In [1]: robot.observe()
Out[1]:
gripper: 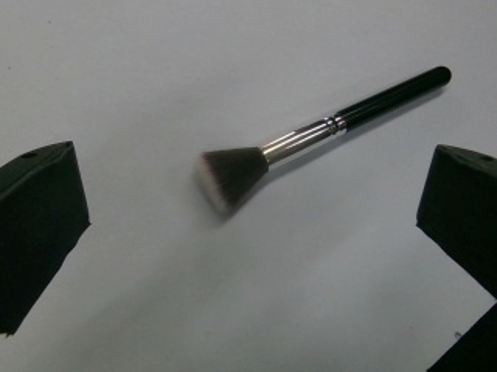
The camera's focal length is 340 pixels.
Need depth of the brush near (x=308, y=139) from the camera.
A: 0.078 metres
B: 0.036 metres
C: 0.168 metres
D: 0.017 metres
C
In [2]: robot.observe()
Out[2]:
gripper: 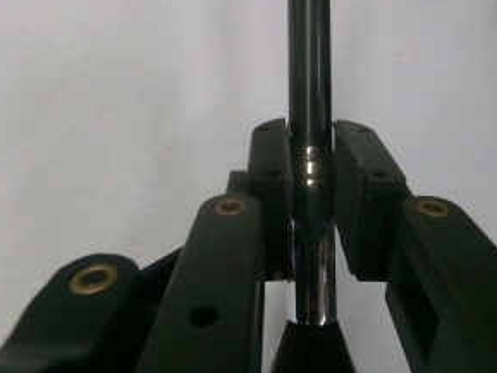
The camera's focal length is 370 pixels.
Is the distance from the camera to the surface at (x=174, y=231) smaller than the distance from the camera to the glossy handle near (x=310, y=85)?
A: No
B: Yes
A
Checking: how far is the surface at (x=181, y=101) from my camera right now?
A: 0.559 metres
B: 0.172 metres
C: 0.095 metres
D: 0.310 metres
B
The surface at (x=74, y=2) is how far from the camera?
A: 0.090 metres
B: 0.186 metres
B
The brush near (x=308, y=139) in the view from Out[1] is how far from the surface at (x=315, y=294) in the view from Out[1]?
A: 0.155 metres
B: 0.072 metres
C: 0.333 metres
B
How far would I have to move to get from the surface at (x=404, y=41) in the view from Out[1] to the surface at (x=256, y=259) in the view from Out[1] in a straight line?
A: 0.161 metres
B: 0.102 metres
A
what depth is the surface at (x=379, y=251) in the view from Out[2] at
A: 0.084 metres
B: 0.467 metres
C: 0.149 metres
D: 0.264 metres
A
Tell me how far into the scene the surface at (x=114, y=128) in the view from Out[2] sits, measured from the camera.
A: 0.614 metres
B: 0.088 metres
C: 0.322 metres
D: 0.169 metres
D
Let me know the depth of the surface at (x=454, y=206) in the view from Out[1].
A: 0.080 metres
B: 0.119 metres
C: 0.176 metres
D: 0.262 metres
A
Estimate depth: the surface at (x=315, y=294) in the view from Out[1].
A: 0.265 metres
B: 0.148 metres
B
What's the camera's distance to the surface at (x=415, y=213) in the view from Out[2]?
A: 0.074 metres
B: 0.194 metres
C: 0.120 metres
A
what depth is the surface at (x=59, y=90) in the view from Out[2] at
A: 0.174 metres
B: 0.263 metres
A
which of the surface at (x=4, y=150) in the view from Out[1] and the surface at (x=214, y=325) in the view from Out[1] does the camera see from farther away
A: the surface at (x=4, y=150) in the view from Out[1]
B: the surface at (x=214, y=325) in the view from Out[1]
A
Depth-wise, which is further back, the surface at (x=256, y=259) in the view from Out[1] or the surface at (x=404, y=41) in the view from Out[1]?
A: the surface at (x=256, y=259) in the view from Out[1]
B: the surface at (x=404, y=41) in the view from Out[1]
B
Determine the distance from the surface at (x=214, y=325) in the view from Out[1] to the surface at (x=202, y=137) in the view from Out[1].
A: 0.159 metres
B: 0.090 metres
B
